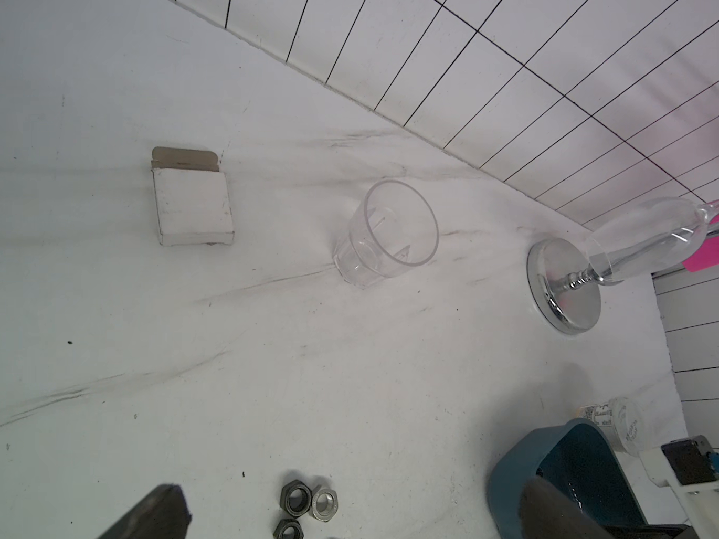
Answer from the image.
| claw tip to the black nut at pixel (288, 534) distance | 24.2 centimetres. |
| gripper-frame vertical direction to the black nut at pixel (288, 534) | Down. |
